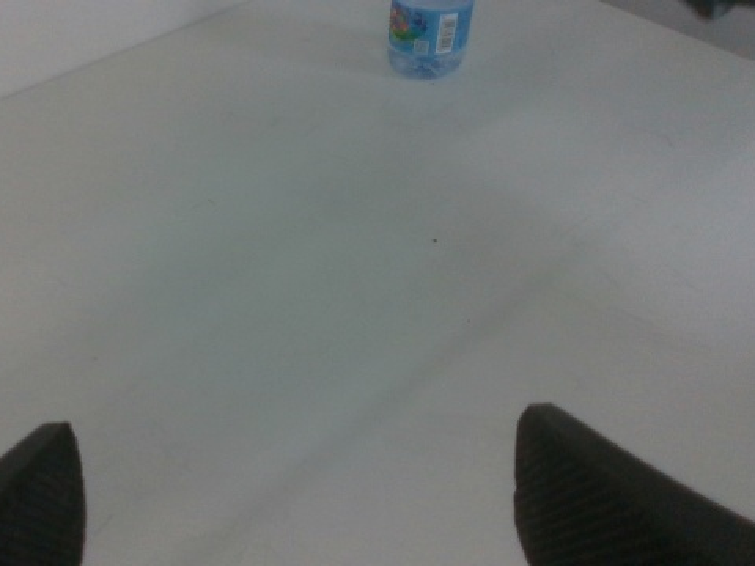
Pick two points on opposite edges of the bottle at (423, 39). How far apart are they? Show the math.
Physical size ≈ 6.3 cm
Opposite edges: (389, 39), (467, 39)
Size in pixels = 467 - 389 = 78 px
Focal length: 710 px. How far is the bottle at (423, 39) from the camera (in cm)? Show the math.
Depth = focal length · physical size / size in pixels = 710 · 6.3 / 78 = 57.3 cm
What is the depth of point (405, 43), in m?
0.573
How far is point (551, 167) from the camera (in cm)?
51.7
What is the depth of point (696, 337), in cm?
41.4
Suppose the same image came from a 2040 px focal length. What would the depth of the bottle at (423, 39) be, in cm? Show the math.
Depth = focal length · physical size / size in pixels = 2040 · 6.3 / 78 = 164.8 cm
